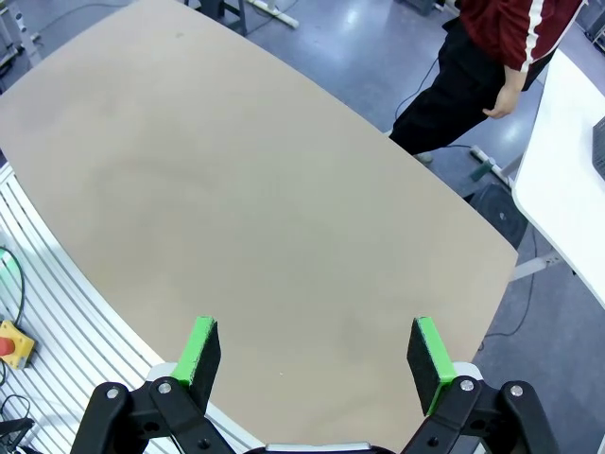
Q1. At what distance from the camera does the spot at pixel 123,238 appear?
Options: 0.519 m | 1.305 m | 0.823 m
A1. 0.519 m

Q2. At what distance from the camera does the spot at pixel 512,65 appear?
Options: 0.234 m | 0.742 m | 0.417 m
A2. 0.742 m

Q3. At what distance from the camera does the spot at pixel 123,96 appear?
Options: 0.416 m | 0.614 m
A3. 0.614 m

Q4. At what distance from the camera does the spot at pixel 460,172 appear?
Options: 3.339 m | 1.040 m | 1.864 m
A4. 1.864 m

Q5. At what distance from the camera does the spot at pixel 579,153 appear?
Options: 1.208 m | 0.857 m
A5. 0.857 m

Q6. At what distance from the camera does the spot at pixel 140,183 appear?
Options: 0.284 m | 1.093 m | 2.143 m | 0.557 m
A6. 0.557 m

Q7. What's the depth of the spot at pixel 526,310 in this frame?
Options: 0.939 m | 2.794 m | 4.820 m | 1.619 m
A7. 1.619 m

